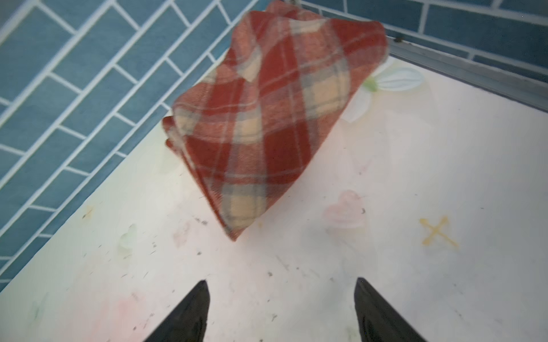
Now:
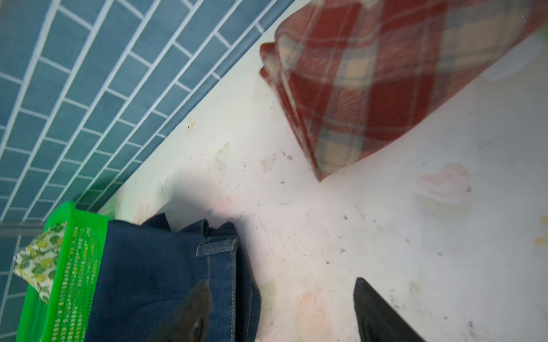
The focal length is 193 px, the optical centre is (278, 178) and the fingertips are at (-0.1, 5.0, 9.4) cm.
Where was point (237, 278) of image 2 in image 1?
out of view
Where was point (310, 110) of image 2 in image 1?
[210, 168]
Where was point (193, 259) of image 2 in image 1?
out of view
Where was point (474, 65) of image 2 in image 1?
[330, 111]
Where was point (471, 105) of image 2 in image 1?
[343, 141]
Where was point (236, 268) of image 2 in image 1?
out of view
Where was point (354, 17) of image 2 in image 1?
[240, 88]
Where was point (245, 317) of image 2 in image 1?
out of view
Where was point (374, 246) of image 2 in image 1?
[304, 298]
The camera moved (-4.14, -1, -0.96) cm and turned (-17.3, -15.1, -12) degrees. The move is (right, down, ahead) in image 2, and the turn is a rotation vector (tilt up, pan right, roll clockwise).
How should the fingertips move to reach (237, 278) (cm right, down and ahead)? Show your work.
In image 1: out of view, so can't triangulate
Depth by eye ≈ 22.9 cm
Right of the camera ≈ -4.9 cm
Down from the camera ≈ 11.2 cm
From the fingertips = (right, down, depth) - fingertips = (-4.9, 11.2, 22.9) - (-0.1, 5.0, 9.4) = (-4.8, 6.2, 13.5) cm
Would the fingertips close on that exact spot? no
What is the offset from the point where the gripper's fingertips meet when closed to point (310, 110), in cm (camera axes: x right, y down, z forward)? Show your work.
In image 1: (210, 168)
Lens distortion: small
Corrected for the turn = (210, 168) rotated by (17.3, 15.1, 12) degrees = (270, 100)
Disparity in x = 270 - 310 = -40 px
Pixels from centre = 270 - 278 = -8 px
Depth = (focal length × move right - pixels from centre × move ahead) / disparity = (193 × (-4.14) - (-8) × (-0.96)) / (-40) = (-799.02 - 7.68) / (-40) = -806.7 / (-40) = 20.2 cm
Right of the camera ≈ 3.4 cm
Down from the camera ≈ -6.7 cm
From the fingertips = (right, down, depth) - fingertips = (3.4, -6.7, 20.2) - (-0.1, 5.0, 9.4) = (3.5, -11.7, 10.8) cm
Would the fingertips close on that exact spot? no
